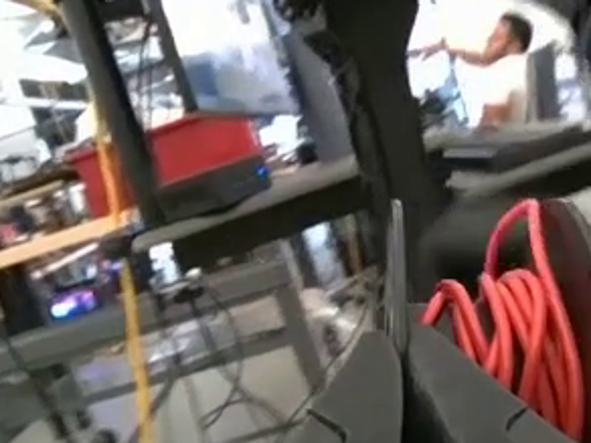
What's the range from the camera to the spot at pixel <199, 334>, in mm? 2193 mm
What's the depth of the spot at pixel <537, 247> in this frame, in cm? 14.5 cm
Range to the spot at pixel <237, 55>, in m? 1.015 m
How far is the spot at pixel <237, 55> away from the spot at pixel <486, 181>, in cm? 42.1 cm
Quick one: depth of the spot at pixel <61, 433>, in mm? 2785 mm
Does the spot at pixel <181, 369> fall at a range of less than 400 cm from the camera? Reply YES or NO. YES
